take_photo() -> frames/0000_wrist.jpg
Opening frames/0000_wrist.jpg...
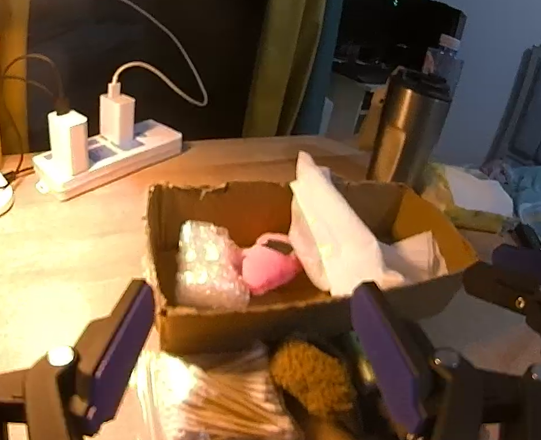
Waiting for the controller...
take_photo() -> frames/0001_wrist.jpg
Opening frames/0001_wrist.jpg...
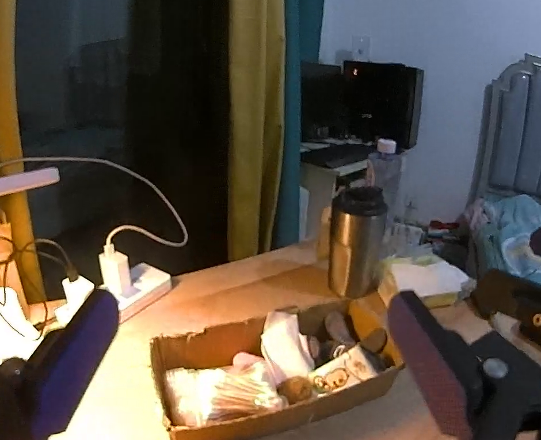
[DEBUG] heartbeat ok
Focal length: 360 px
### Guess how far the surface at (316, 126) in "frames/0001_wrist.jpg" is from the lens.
1702mm

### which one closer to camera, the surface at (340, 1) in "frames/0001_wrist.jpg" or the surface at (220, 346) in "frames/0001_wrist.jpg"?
The surface at (220, 346) in "frames/0001_wrist.jpg"

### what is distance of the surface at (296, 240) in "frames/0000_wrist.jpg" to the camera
276mm

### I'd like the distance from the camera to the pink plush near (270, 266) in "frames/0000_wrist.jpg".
269mm

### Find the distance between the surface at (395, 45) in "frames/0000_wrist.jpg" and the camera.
1597mm

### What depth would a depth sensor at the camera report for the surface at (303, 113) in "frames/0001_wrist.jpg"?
1592mm

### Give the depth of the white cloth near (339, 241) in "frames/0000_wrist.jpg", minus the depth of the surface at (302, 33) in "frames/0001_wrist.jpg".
-1243mm

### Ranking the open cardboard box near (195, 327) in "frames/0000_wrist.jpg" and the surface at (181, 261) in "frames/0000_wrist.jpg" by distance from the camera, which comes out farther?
The surface at (181, 261) in "frames/0000_wrist.jpg"

